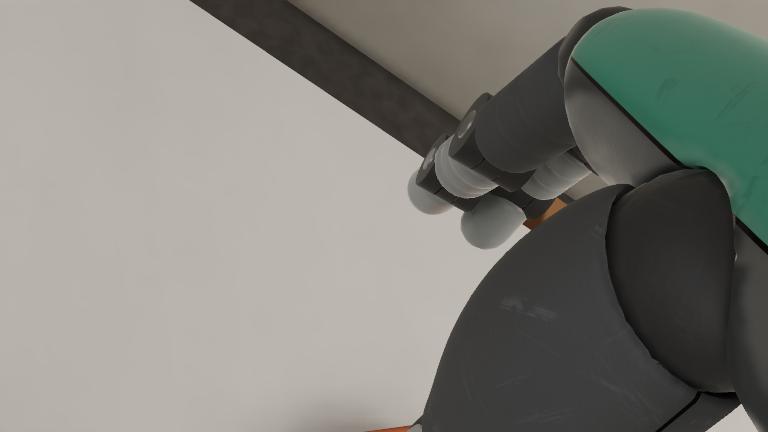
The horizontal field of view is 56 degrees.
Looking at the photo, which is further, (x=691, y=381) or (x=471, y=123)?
(x=471, y=123)

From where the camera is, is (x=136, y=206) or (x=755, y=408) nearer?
(x=755, y=408)

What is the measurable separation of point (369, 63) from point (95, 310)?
1.46m

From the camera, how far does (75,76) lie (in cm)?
54.6

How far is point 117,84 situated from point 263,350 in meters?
0.24

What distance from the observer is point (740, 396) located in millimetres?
86

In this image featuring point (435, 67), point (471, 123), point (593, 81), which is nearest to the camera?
point (593, 81)

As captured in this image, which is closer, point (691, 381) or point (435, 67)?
point (691, 381)

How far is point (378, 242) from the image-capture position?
2.015ft

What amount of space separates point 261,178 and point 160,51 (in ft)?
0.44

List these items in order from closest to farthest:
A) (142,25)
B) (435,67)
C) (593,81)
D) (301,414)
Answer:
(593,81) < (301,414) < (142,25) < (435,67)

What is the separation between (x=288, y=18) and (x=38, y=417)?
4.891ft

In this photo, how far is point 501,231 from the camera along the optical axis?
0.838 feet

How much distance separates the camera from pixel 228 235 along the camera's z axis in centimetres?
54.8

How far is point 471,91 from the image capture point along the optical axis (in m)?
1.84

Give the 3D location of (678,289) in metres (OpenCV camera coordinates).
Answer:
(0.036, 0.009, 0.089)

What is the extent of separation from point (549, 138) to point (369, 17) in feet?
5.48

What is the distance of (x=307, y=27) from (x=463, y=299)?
1324 mm

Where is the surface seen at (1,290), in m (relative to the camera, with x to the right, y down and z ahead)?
(-0.240, 0.047, 0.454)

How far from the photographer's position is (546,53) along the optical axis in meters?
0.17

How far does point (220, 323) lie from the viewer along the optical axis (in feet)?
1.69

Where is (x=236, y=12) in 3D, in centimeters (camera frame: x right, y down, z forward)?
(-35.0, -48.3, 171.8)

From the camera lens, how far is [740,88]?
3.90 inches
